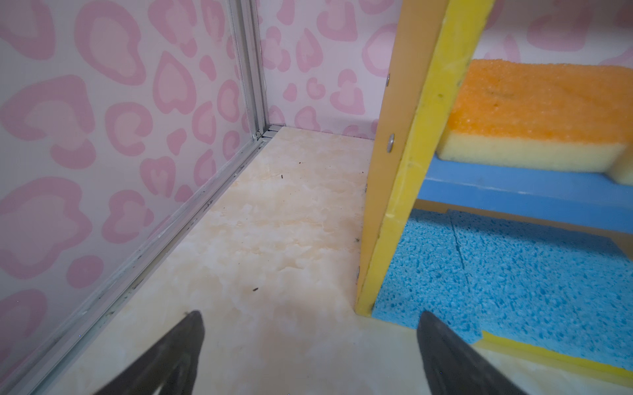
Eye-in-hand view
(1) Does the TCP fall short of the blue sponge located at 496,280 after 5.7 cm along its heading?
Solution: Yep.
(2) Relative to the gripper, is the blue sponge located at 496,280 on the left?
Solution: Nope.
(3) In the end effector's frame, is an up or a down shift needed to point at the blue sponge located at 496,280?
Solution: Down.
